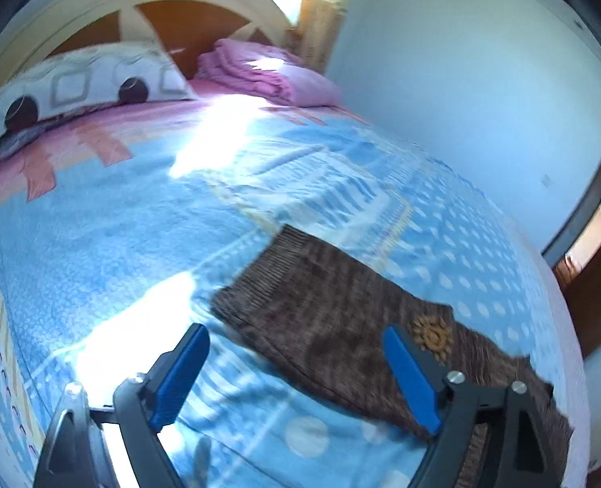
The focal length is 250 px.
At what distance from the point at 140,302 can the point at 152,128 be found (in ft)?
1.125

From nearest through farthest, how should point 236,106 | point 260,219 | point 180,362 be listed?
point 180,362 < point 260,219 < point 236,106

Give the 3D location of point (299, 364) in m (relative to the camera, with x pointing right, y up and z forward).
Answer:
(0.000, -0.082, 0.156)

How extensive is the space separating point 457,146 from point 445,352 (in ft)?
6.811

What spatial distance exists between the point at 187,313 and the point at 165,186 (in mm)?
163

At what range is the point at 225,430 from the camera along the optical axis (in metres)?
0.110

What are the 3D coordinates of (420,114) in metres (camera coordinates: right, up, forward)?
(1.000, 1.097, 1.704)

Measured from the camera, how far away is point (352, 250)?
0.279 metres

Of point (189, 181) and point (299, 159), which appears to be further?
point (299, 159)

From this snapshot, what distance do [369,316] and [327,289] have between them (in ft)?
0.152

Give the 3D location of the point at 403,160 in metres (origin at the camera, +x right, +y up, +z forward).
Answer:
(0.321, 0.266, 0.706)

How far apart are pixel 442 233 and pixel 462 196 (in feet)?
1.536

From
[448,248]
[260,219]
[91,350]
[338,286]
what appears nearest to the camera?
[91,350]

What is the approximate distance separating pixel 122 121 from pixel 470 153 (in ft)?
7.286

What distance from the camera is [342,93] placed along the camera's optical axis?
193.8 centimetres

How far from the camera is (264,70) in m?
0.717

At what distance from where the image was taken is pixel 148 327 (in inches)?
5.38

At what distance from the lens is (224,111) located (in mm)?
496

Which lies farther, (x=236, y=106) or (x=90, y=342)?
(x=236, y=106)

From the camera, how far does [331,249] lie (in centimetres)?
25.9

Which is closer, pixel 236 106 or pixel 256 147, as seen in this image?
pixel 256 147

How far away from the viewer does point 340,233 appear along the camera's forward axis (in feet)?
0.967

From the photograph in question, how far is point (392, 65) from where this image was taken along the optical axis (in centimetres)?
160.5
